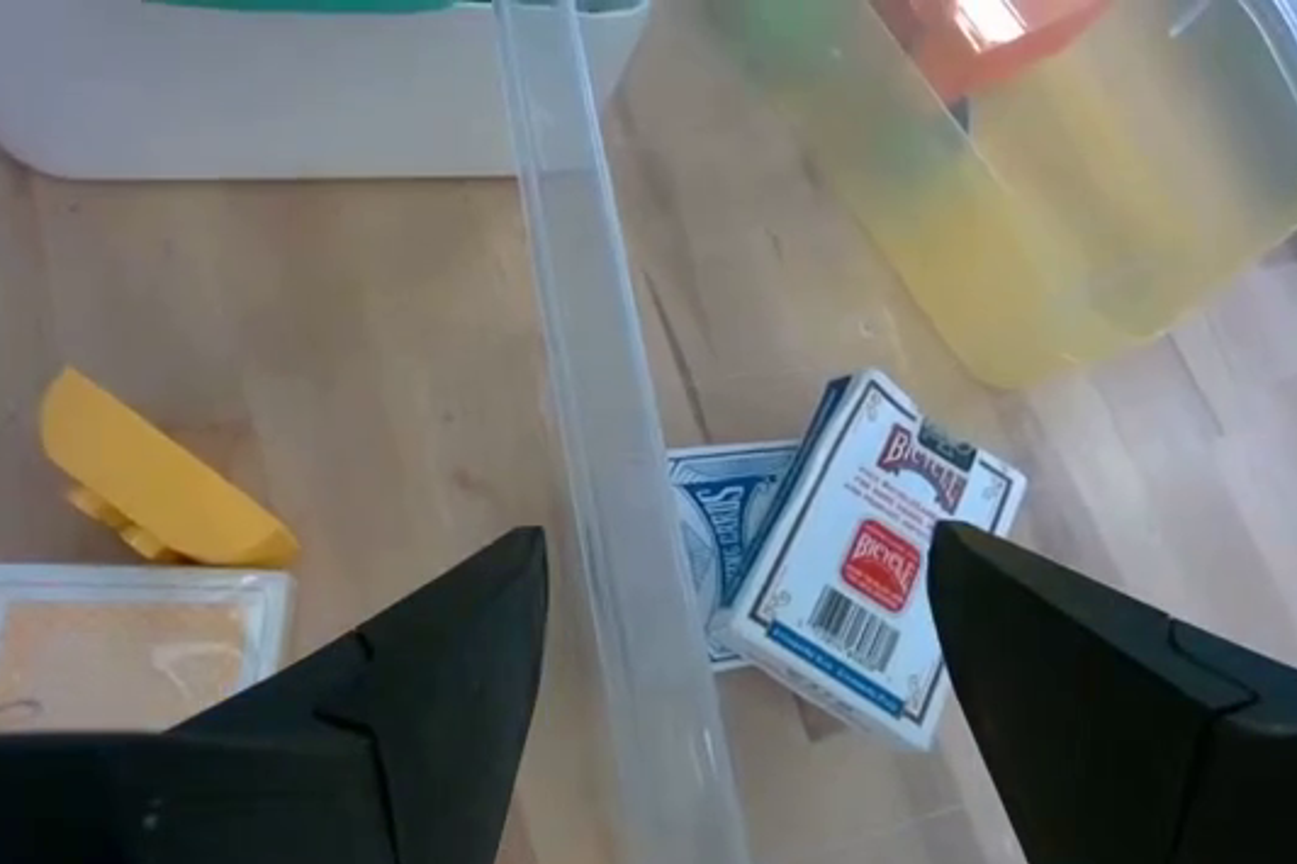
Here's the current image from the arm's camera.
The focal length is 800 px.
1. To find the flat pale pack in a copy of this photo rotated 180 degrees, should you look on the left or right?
right
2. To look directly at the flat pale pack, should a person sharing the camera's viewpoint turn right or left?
left
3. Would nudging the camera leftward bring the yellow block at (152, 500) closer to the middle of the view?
yes
